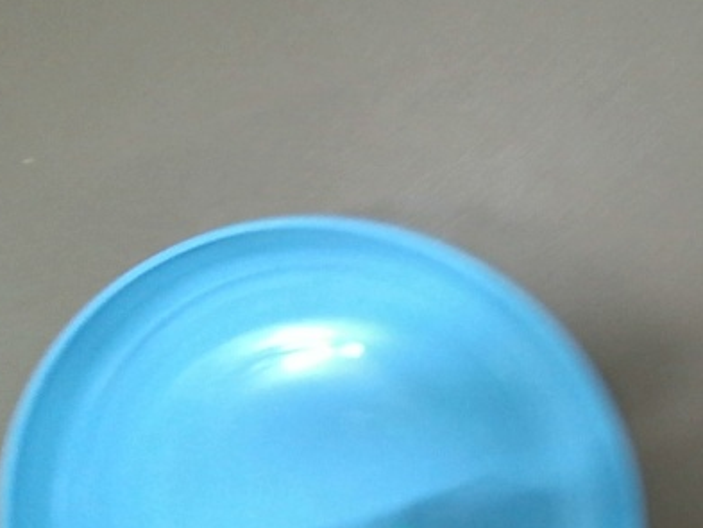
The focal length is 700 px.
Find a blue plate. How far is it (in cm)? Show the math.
Location: (290, 392)
Edges: (1, 467), (622, 431)
Size in pixels = √((622 - 1)² + (467 - 431)²) = 622 px
Physical size ≈ 20.2 cm
Distance from the camera = focal length × physical size / size in pixels = 700 × 20.2 / 622 = 22.7 cm
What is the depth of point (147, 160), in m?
0.234
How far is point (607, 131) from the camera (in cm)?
22.6
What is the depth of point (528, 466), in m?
0.223
